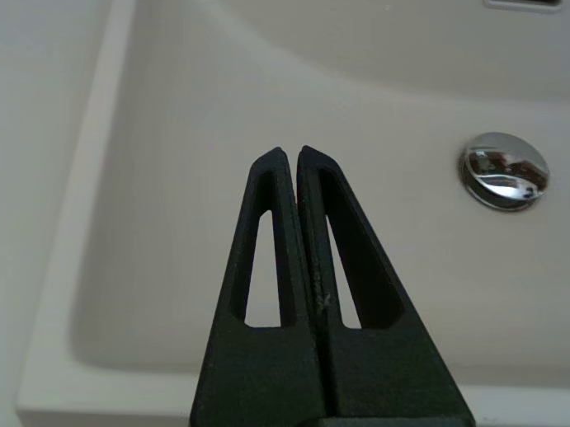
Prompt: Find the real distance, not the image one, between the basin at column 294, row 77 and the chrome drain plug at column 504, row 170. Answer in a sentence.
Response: Going straight from the basin at column 294, row 77 to the chrome drain plug at column 504, row 170 covers 18.4 cm.

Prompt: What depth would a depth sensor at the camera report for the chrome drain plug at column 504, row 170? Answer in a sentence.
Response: The camera is separated from the chrome drain plug at column 504, row 170 by 42.4 cm.

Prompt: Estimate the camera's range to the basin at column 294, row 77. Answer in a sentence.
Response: The distance between the lens and the basin at column 294, row 77 is 45.2 cm.

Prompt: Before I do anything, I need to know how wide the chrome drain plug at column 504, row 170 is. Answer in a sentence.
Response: The true width of the chrome drain plug at column 504, row 170 is 6.7 cm.

